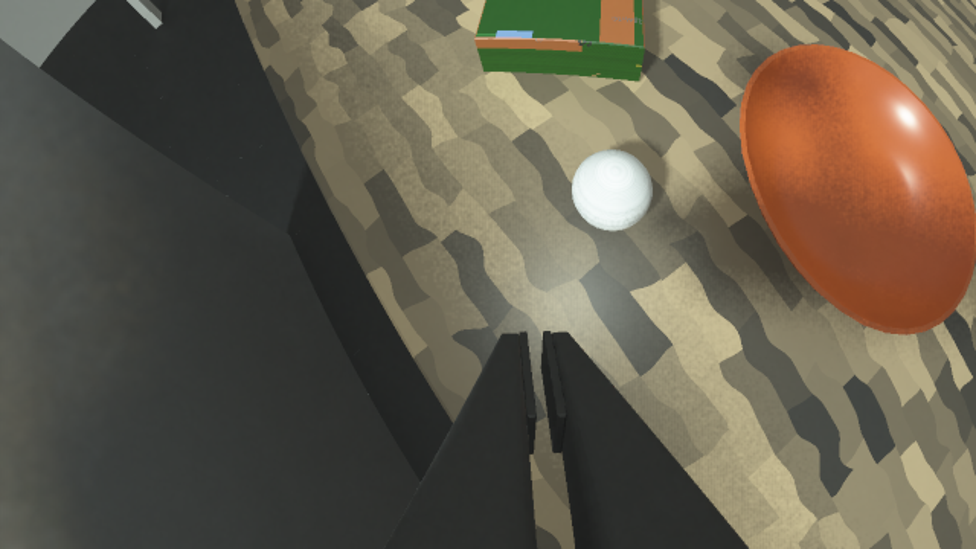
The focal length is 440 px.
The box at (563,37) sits 7.5 inches from the gripper's fingertips.
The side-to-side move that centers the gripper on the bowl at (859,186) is 8.3 inches right.
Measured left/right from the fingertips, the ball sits 1.7 inches right.
